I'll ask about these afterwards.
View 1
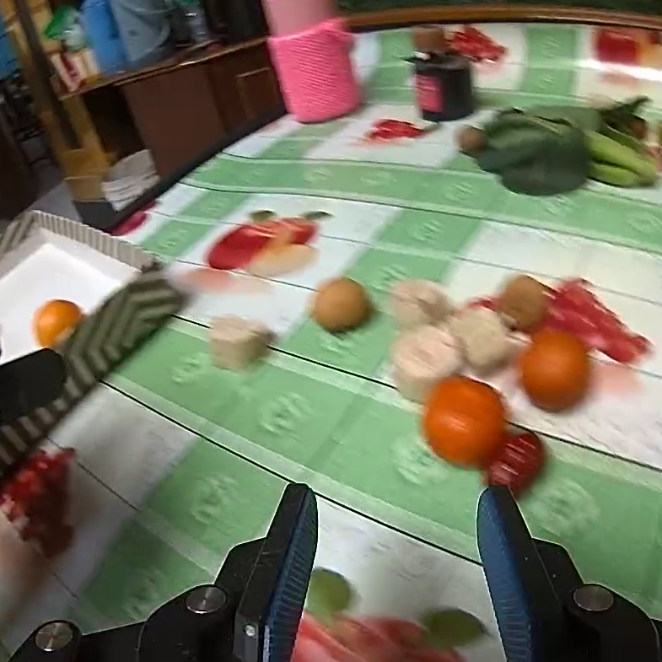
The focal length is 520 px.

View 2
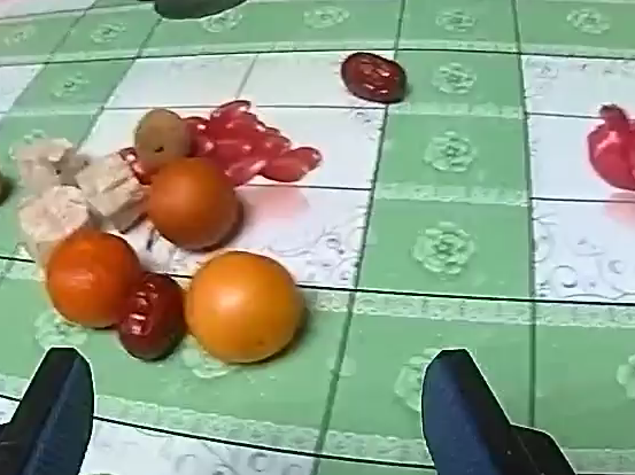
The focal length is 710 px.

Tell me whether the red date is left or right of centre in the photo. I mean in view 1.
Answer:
Right.
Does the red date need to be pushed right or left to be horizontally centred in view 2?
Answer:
Right.
